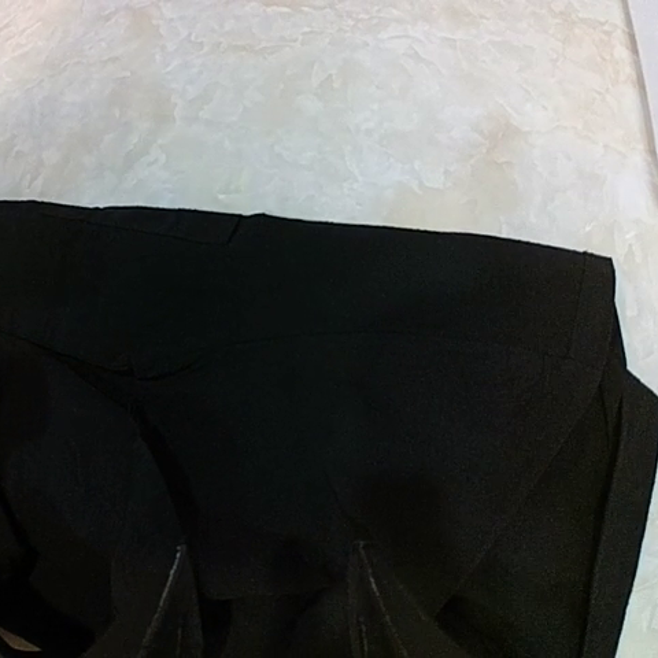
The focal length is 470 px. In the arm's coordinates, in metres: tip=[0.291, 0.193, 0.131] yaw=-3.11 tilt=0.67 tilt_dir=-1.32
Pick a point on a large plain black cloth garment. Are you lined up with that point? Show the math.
Large plain black cloth garment: at (224, 435)
Where the gripper would land, going straight down: (311, 497)
Offset right in the picture ≈ -0.039 m
Offset up in the picture ≈ 0.029 m
Picture right, in the arm's axes = (cos(yaw), sin(yaw)) = (cos(-3.11), sin(-3.11)) = (-1.000, -0.032)
Picture up, in the arm's axes = (-sin(yaw), cos(yaw)) = (0.032, -1.000)
Move = offset right × picture right + offset up × picture up = -0.039 × (-1.000, -0.032) + 0.029 × (0.032, -1.000) = (0.040, -0.028) m
Goal = tip + move = (0.291, 0.193) + (0.040, -0.028) = (0.331, 0.165) m
Distance to move = √(0.040² + (-0.028)²) = 0.049 m
Lined up (within 0.02 m)? 0.049 ≥ 0.02, so no
